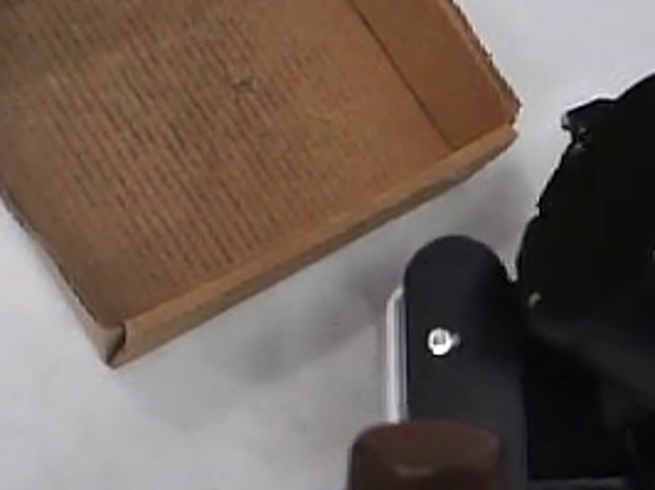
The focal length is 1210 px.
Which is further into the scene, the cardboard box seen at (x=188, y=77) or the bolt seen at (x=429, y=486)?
The cardboard box
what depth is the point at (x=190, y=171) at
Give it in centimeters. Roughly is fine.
Roughly 41 centimeters
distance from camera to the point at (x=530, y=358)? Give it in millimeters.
Roughly 267 millimeters
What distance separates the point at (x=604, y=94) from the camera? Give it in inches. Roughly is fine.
Roughly 19 inches
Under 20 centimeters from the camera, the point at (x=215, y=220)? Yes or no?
No
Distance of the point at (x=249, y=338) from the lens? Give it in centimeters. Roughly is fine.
Roughly 40 centimeters
